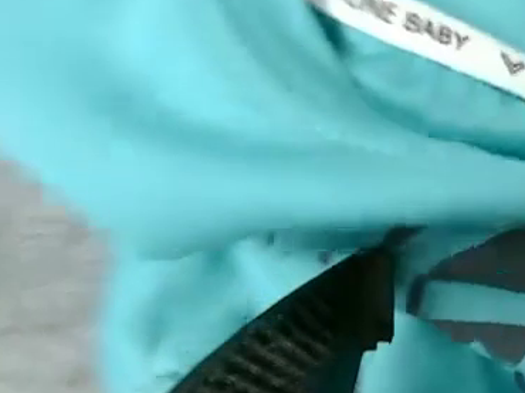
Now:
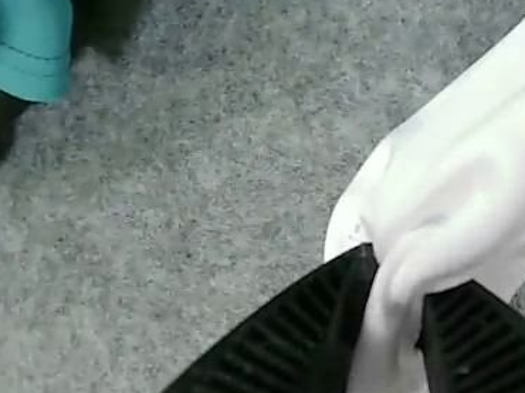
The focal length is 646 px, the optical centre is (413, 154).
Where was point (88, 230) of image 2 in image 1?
out of view
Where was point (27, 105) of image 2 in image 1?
out of view
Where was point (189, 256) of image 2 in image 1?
out of view
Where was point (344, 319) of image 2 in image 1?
on the gripper
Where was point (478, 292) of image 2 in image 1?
on the gripper
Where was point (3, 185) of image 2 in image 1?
out of view
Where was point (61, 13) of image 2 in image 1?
out of view
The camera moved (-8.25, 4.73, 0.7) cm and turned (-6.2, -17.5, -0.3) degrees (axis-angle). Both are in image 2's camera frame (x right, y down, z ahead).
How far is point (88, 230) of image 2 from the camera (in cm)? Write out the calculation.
Match in image 1: out of view, so can't triangulate
Estimated depth ≈ 22.3 cm
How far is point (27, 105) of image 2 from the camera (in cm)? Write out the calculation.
Match in image 1: out of view, so can't triangulate
Estimated depth ≈ 22.1 cm
